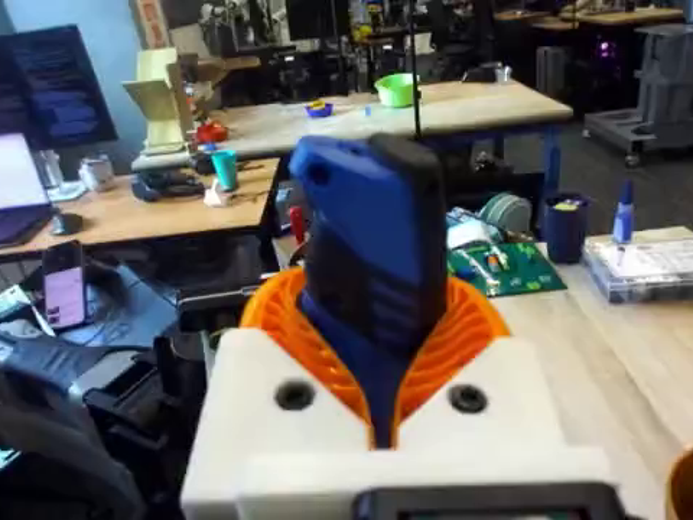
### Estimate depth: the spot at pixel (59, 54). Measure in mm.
Along the camera's viewing axis, the spot at pixel (59, 54) is 1558mm out.

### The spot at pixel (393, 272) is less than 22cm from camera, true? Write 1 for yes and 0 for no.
1

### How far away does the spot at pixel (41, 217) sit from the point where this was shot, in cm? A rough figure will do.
The camera sees the spot at pixel (41, 217) at a depth of 162cm.

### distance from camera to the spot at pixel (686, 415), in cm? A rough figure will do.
The spot at pixel (686, 415) has a depth from the camera of 52cm.

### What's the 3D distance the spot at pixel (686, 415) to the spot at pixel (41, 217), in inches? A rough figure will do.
Between the spot at pixel (686, 415) and the spot at pixel (41, 217), the distance is 67in.

